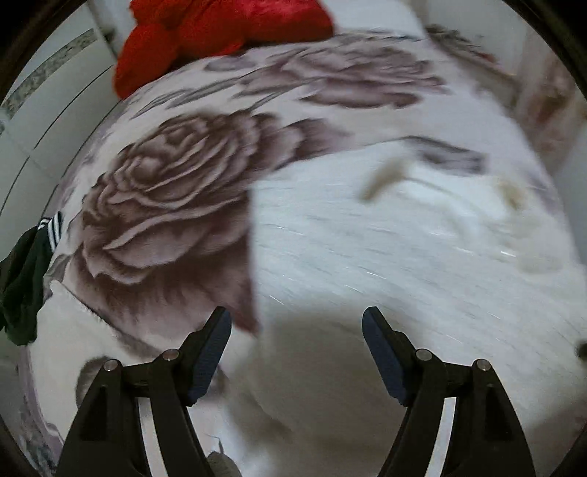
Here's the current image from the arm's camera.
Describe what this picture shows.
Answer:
Two black gripper fingers reach toward a fuzzy white garment lying on a bedspread with a large floral pattern, with something red at the far edge.
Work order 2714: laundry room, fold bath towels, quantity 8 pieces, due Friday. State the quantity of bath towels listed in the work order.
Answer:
The work order lists 8 pieces.
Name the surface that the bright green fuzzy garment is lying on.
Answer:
The fuzzy garment is white, not green; it's on a floral bedspread.
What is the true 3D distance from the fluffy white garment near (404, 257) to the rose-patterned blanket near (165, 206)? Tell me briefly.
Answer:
approx 29.5 centimetres
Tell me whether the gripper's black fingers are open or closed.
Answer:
Open
